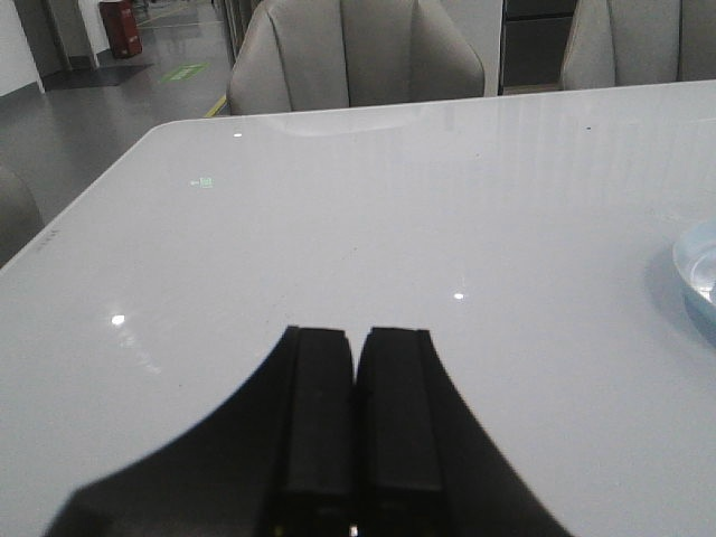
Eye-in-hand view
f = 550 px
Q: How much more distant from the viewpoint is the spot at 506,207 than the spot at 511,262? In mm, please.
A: 85
